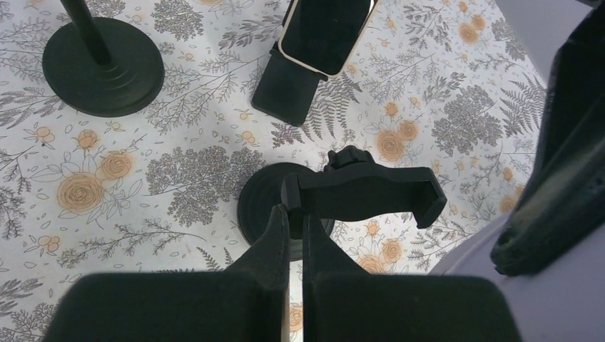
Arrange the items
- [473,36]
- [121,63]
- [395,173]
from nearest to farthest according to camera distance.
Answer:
[395,173]
[121,63]
[473,36]

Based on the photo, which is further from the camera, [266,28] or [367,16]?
[266,28]

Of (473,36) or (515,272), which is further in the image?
(473,36)

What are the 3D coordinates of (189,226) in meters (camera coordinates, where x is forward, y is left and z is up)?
(0.324, 0.121, -0.056)

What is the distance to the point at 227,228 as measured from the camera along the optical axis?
0.335m

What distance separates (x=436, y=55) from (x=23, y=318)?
601mm

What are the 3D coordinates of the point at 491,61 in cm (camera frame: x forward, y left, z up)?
(52.8, -32.7, 19.6)

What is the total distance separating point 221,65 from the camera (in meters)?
0.375

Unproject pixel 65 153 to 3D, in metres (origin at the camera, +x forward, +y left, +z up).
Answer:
(0.303, 0.239, 0.021)

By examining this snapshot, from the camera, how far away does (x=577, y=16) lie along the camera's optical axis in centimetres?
53.3

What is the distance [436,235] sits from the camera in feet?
1.360

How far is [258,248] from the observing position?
0.093 meters

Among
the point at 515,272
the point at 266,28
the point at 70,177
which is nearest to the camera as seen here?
the point at 515,272

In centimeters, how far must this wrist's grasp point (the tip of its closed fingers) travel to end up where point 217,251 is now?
20.9

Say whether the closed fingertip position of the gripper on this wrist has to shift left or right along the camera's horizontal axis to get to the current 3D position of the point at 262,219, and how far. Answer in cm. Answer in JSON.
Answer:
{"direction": "left", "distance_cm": 4.3}

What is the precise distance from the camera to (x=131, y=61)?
12.90 inches

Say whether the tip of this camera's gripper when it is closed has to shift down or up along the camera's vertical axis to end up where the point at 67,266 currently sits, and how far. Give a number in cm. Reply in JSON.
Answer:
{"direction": "down", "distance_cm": 6.8}

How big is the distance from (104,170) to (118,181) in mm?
17

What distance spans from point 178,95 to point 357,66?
9.61 inches

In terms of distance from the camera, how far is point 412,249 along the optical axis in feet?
1.308

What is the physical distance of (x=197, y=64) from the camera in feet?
1.200

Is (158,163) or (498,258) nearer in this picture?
(498,258)

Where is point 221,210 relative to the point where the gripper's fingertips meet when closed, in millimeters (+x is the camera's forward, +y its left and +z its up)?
(188, 88, -21)

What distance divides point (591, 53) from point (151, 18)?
409mm

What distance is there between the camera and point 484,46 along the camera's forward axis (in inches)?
20.86

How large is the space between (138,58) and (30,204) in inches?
7.07

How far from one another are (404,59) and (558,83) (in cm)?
41.6
